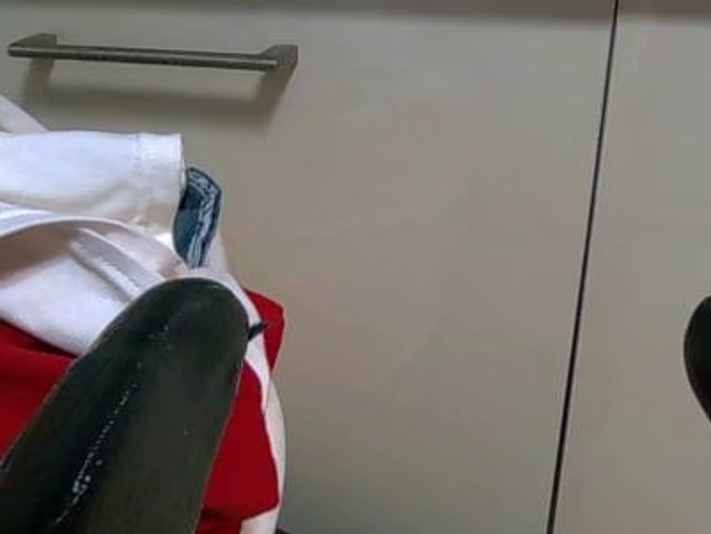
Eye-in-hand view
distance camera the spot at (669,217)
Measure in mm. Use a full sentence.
From the lens, the spot at (669,217) is about 399 millimetres away.
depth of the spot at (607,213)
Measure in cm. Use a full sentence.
In this image, the depth of the spot at (607,213) is roughly 41.2 centimetres.
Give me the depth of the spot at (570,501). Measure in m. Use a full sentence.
From the lens, the spot at (570,501) is about 0.534 metres away.
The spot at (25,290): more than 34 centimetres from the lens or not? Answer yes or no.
no
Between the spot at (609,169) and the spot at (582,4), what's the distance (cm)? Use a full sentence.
Measured in 3D, the distance from the spot at (609,169) to the spot at (582,4) is 9.2 centimetres.
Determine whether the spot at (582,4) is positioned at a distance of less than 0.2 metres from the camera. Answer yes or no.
no
